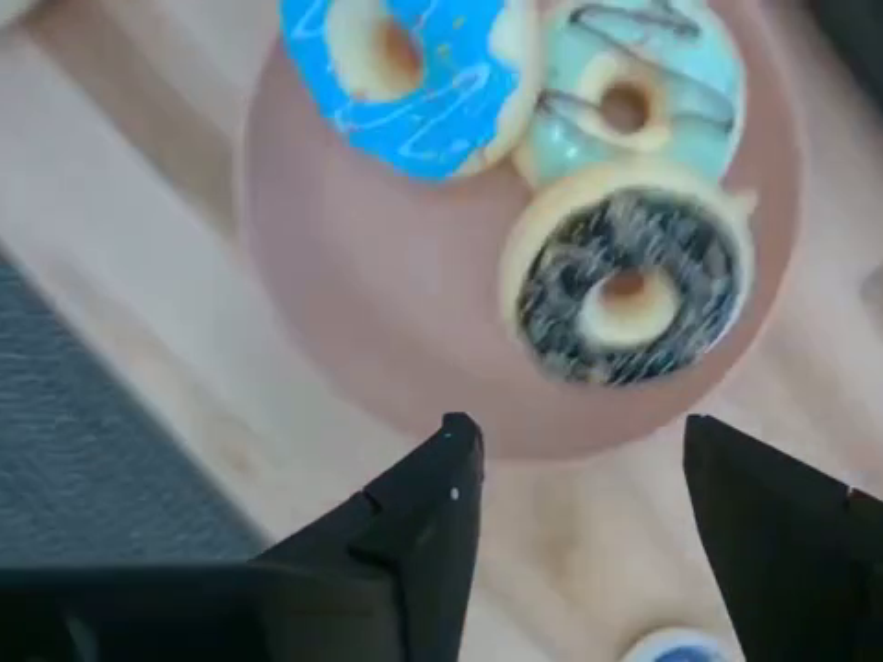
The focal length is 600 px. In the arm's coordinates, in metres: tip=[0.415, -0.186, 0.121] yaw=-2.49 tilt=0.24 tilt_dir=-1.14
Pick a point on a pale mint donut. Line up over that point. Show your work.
Pale mint donut: pixel (639, 96)
Going straight down, the gripper lands at: (548, 359)
Gap right in the picture: about 0.031 m
Gap up in the picture: about 0.085 m
Picture right, in the arm's axes = (cos(yaw), sin(yaw)) = (cos(-2.49), sin(-2.49)) = (-0.795, -0.606)
Picture up, in the arm's axes = (-sin(yaw), cos(yaw)) = (0.606, -0.795)
Move = gap right * picture right + gap up * picture up = 0.031 * (-0.795, -0.606) + 0.085 * (0.606, -0.795) = (0.027, -0.086) m
Target = tip + move = (0.415, -0.186) + (0.027, -0.086) = (0.442, -0.272) m
Length of the move = sqrt(0.027^2 + (-0.086)^2) = 0.090 m
Lined up to begin with (within 0.02 m)? 0.090 >= 0.02, so no
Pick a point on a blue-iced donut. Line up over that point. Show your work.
Blue-iced donut: pixel (412, 74)
Going straight down, the gripper lands at: (548, 359)
Gap right in the picture: about -0.040 m
Gap up in the picture: about 0.086 m
Picture right, in the arm's axes = (cos(yaw), sin(yaw)) = (cos(-2.49), sin(-2.49)) = (-0.795, -0.606)
Picture up, in the arm's axes = (-sin(yaw), cos(yaw)) = (0.606, -0.795)
Move = gap right * picture right + gap up * picture up = -0.040 * (-0.795, -0.606) + 0.086 * (0.606, -0.795) = (0.084, -0.044) m
Target = tip + move = (0.415, -0.186) + (0.084, -0.044) = (0.499, -0.230) m
Length of the move = sqrt(0.084^2 + (-0.044)^2) = 0.095 m
Lined up to begin with (within 0.02 m)? 0.095 >= 0.02, so no
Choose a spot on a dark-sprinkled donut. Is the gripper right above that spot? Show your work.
Dark-sprinkled donut: pixel (628, 285)
Going straight down, the gripper lands at: (548, 359)
Gap right in the picture: about 0.024 m
Gap up in the picture: about 0.025 m
Picture right, in the arm's axes = (cos(yaw), sin(yaw)) = (cos(-2.49), sin(-2.49)) = (-0.795, -0.606)
Picture up, in the arm's axes = (-sin(yaw), cos(yaw)) = (0.606, -0.795)
Move = gap right * picture right + gap up * picture up = 0.024 * (-0.795, -0.606) + 0.025 * (0.606, -0.795) = (-0.004, -0.034) m
Target = tip + move = (0.415, -0.186) + (-0.004, -0.034) = (0.411, -0.220) m
Length of the move = sqrt((-0.004)^2 + (-0.034)^2) = 0.034 m
Lined up (within 0.02 m)? 0.034 >= 0.02, so no
